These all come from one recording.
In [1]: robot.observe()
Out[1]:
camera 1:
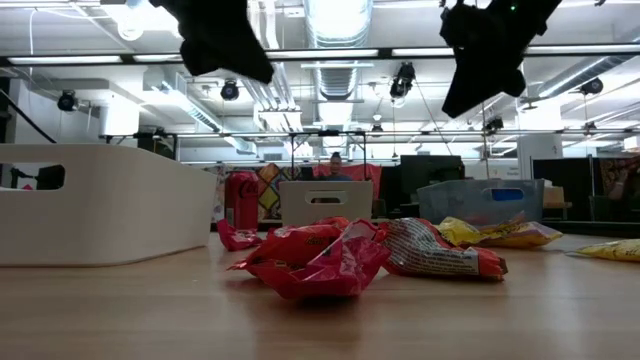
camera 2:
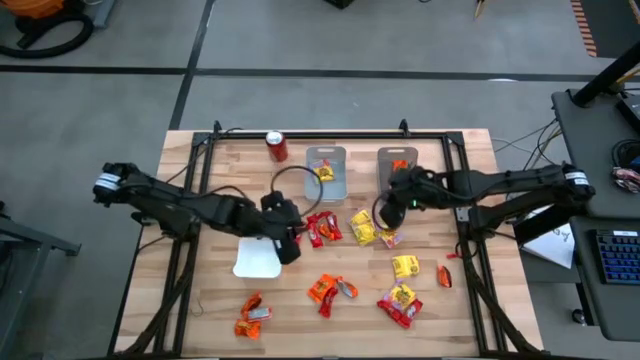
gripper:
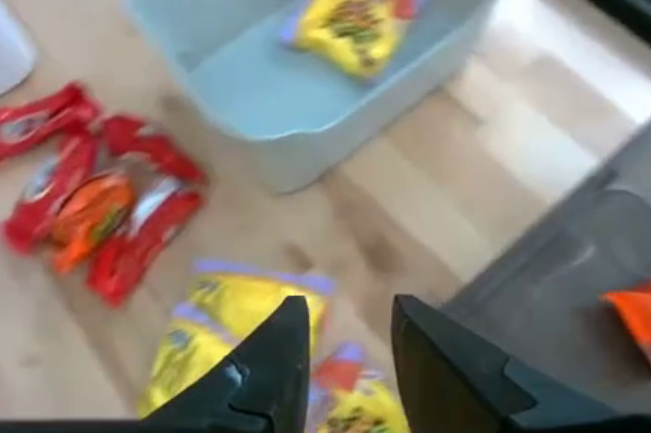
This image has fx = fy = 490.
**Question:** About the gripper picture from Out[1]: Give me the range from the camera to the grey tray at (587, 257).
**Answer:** The grey tray at (587, 257) sits 28.0 centimeters from the camera.

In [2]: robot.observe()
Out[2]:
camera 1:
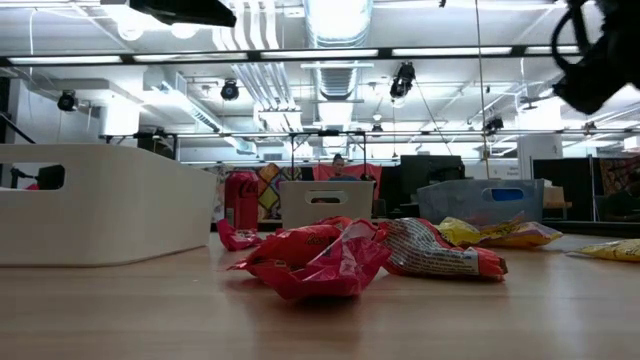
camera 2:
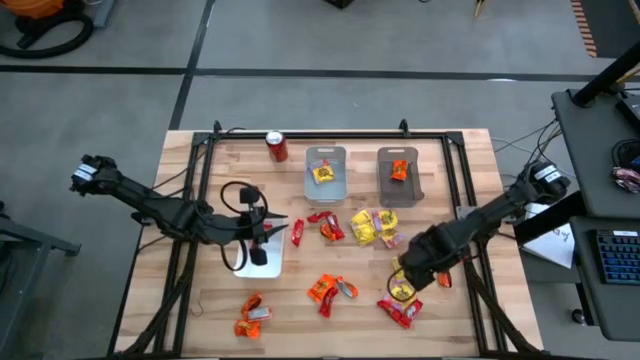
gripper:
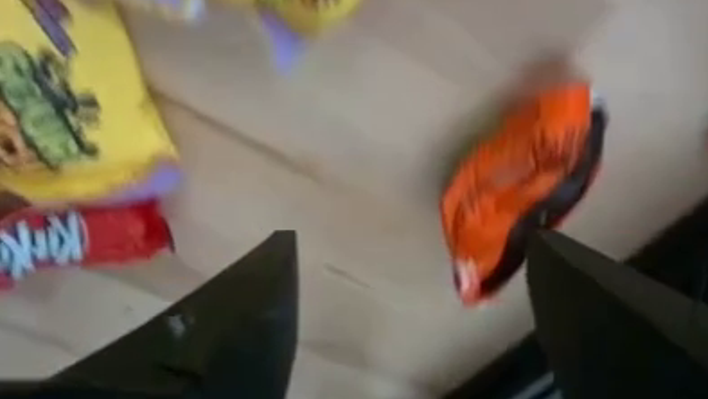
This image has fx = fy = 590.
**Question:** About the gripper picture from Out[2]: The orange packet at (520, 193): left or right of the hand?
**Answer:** With respect to the fingers, the orange packet at (520, 193) is located on the right.

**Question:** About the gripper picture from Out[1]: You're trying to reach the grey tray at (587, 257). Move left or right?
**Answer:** Measured against the claw, the grey tray at (587, 257) lies right.

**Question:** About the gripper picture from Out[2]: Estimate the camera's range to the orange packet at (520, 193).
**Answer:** The camera sees the orange packet at (520, 193) at a depth of 17.8 centimeters.

